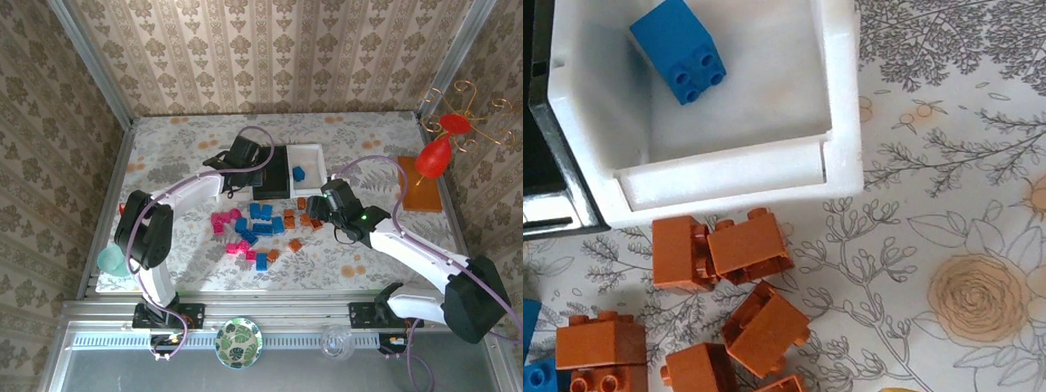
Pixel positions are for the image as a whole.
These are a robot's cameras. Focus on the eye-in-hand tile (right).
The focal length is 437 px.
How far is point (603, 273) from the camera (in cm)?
24.1
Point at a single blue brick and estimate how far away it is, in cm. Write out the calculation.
Pixel: (678, 49)
Edge pixels: (652, 10), (708, 87)
Size in pixels = sqrt((708 - 652)**2 + (87 - 10)**2) = 95 px
Physical size ~ 4.8 cm
Distance from the camera = focal length * physical size / size in pixels = 437 * 4.8 / 95 = 22.1 cm
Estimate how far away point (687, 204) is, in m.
0.198
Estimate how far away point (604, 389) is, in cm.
19.9
